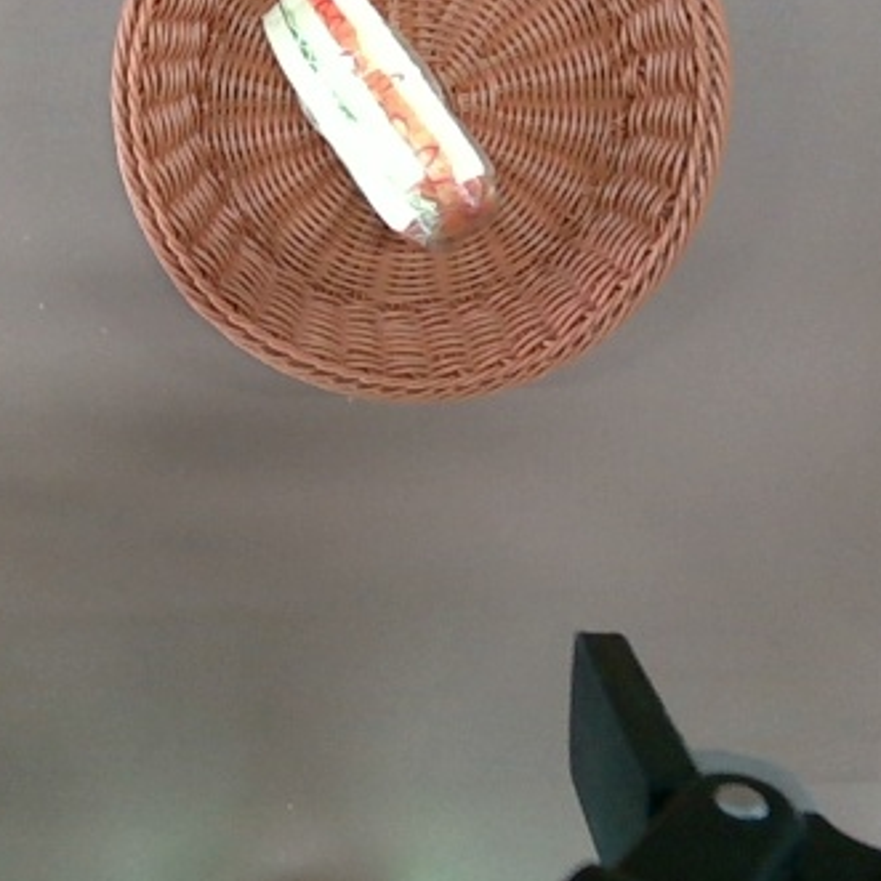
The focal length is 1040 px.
Still short of the basket at x=613, y=9 after the jaws advance 80 cm straight ahead? True or false? False
Moving forward 60 cm along where it's aimed, does the hand stay short of the sandwich at x=376, y=105? True or false? False
is the sandwich at x=376, y=105 on the gripper's right side
True or false? True
Is the basket at x=613, y=9 left or right of the robot hand? right
